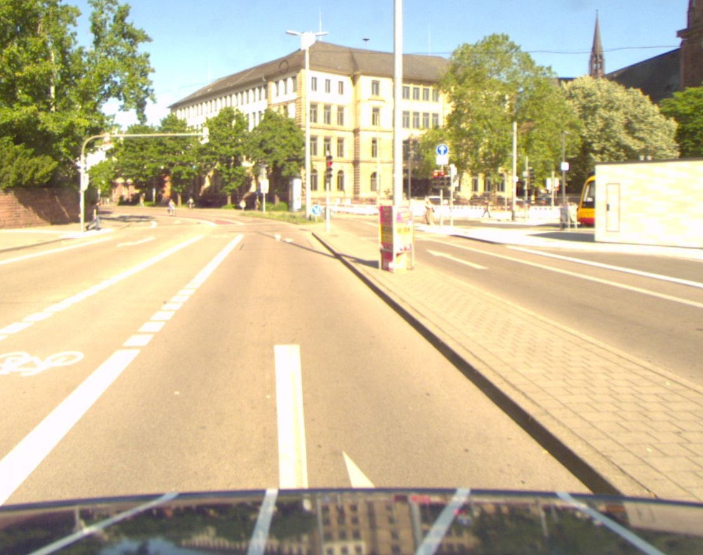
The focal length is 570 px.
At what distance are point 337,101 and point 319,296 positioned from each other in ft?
236

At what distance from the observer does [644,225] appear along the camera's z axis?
20337 mm

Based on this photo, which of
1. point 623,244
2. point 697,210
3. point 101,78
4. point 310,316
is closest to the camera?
point 310,316

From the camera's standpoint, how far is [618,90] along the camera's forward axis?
6791 cm

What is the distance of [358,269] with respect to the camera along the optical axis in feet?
40.7

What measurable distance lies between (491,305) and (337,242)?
11650mm

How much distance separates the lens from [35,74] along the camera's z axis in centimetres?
2821

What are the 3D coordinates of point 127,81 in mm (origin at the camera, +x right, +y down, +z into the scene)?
(-13746, -11971, 31956)

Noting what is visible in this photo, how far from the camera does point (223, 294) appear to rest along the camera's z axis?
1010 cm

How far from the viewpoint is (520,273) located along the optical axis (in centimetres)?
1336

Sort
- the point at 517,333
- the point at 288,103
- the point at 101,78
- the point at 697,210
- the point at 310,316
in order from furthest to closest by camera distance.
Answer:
the point at 288,103
the point at 101,78
the point at 697,210
the point at 310,316
the point at 517,333

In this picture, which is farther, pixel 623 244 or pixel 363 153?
pixel 363 153

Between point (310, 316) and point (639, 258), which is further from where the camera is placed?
point (639, 258)

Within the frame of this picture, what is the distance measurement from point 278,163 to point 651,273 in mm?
58078

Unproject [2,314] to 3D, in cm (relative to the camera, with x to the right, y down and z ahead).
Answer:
(-548, 60, 833)

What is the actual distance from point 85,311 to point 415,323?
520 cm

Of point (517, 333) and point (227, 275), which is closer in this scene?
point (517, 333)

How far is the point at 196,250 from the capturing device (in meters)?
18.6

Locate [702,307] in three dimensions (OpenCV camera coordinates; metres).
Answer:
(5.38, 0.40, 9.85)

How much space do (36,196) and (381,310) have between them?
29945mm

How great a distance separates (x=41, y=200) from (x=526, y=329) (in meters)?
32.6

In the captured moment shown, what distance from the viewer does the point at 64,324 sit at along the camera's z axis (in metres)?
7.72

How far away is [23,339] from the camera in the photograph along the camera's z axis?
6832mm
